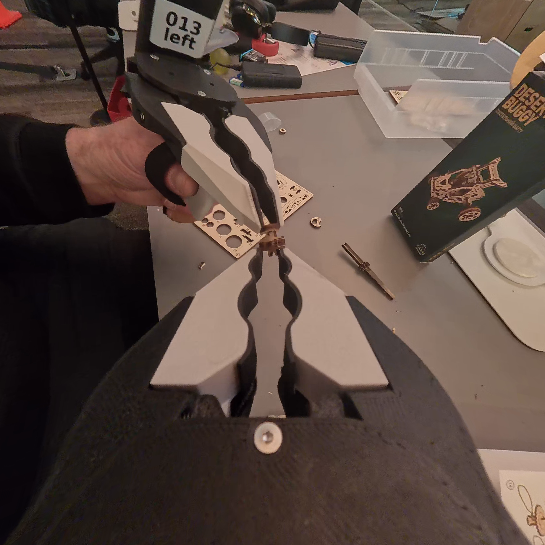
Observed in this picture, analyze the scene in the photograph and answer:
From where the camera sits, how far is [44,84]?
66.52 inches

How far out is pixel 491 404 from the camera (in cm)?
24.4

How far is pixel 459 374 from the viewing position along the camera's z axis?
10.11 inches

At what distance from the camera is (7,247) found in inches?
11.24

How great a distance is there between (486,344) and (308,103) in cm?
53.8

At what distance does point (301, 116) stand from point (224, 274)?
50.6cm

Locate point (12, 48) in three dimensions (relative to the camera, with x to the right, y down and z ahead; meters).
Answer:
(-2.084, -1.791, 1.897)

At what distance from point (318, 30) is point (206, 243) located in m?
0.844

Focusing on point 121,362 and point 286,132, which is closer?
point 121,362

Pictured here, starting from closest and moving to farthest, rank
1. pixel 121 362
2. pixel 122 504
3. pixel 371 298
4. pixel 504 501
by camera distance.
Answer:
pixel 122 504 < pixel 121 362 < pixel 504 501 < pixel 371 298

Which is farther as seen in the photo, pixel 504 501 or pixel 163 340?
pixel 504 501

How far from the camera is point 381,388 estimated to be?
0.208ft

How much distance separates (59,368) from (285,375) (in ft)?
0.723

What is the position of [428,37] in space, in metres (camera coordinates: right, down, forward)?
(0.324, -0.487, 0.498)

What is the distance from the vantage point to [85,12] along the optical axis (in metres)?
1.341

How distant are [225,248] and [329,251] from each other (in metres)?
0.139

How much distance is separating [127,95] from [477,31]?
3234 mm

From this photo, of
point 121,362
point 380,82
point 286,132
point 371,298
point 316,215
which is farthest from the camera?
point 380,82

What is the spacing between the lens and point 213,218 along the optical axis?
0.332m

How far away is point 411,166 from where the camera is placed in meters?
0.434

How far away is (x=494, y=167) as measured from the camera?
0.243 meters

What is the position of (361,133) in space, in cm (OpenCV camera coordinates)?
(17.8, -27.8, 47.7)

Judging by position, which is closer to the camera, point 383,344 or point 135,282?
point 383,344
